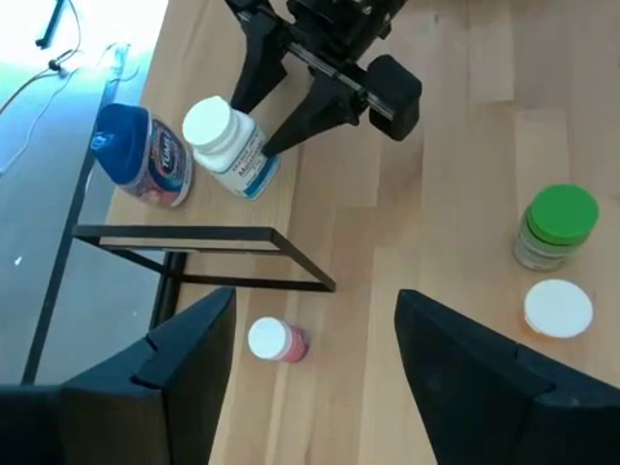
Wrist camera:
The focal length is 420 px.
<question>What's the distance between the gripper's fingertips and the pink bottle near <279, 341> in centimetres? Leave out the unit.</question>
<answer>28.4</answer>
